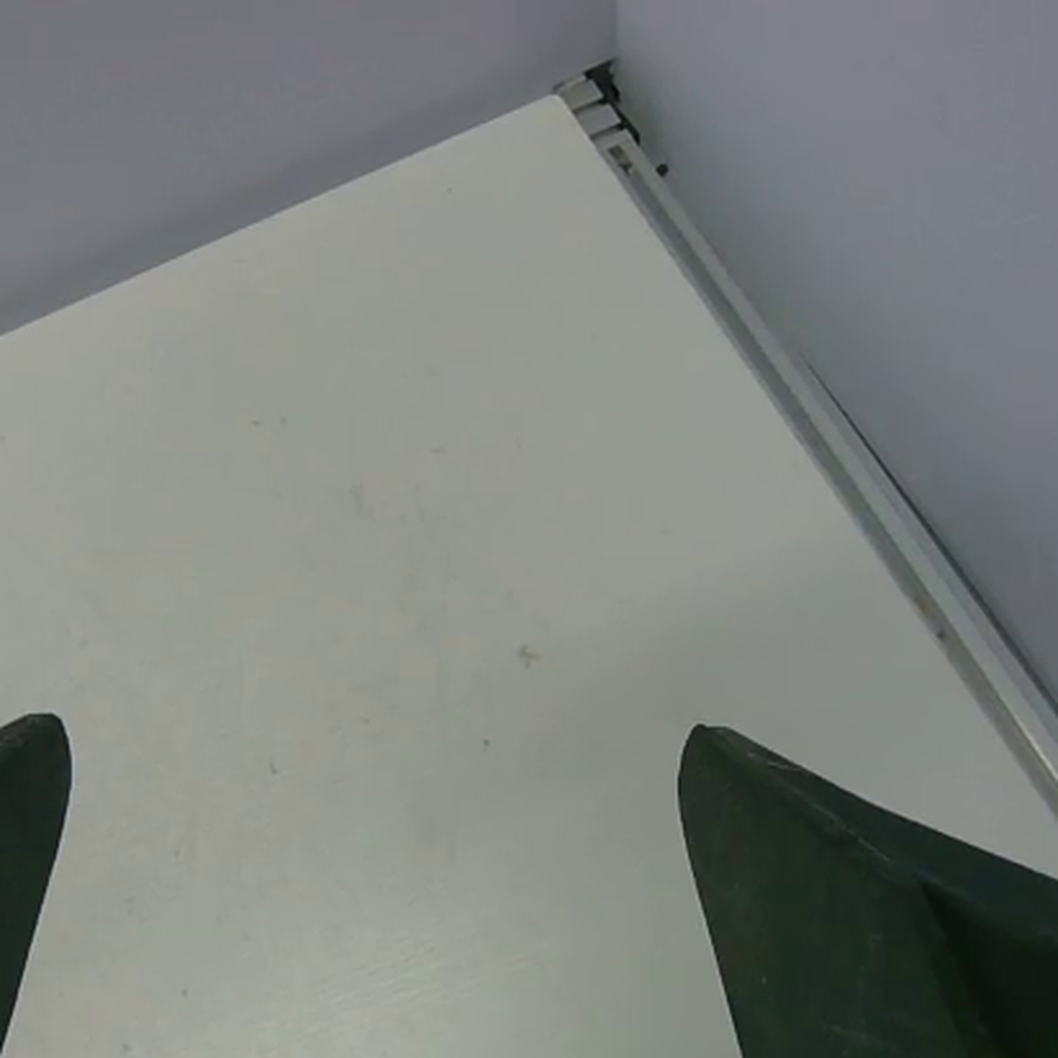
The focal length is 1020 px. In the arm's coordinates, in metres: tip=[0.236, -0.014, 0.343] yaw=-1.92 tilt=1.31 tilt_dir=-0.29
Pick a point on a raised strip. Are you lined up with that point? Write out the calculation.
Raised strip: pixel (915, 568)
Going straight down, the gripper lands at: (555, 974)
Gap right in the image ≈ 0.194 m
Gap up in the image ≈ 0.190 m
Image right, in the arm's axes = (cos(yaw), sin(yaw)) = (cos(-1.92), sin(-1.92)) = (-0.342, -0.940)
Image up, in the arm's axes = (-sin(yaw), cos(yaw)) = (0.940, -0.342)
Move = gap right * image right + gap up * image up = 0.194 * (-0.342, -0.940) + 0.190 * (0.940, -0.342) = (0.112, -0.247) m
New position = tip + move = (0.236, -0.014) + (0.112, -0.247) = (0.348, -0.261) m
Length of the move = sqrt(0.112^2 + (-0.247)^2) = 0.271 m
Lined up (within 0.02 m)? 0.271 >= 0.02, so no
